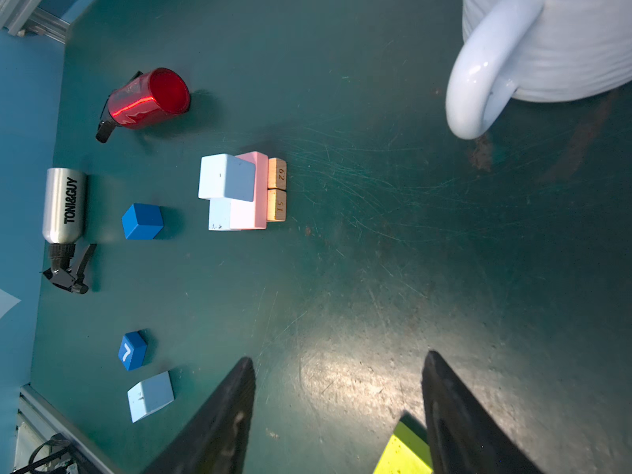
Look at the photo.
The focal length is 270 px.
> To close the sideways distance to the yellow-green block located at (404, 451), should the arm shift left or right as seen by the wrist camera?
right
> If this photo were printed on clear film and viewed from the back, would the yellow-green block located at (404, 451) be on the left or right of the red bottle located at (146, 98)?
left
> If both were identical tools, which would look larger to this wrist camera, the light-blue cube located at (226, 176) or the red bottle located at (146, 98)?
the light-blue cube
